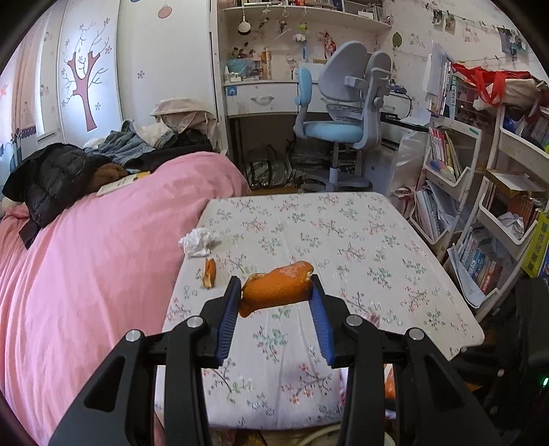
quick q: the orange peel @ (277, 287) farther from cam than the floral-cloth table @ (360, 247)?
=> No.
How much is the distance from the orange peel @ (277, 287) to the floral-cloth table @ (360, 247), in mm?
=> 328 mm.
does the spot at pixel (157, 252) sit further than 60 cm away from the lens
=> No.
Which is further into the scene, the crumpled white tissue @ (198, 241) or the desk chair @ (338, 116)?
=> The desk chair.
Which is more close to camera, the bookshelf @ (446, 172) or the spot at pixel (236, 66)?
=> The bookshelf @ (446, 172).
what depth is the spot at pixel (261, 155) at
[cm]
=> 158.2 cm.
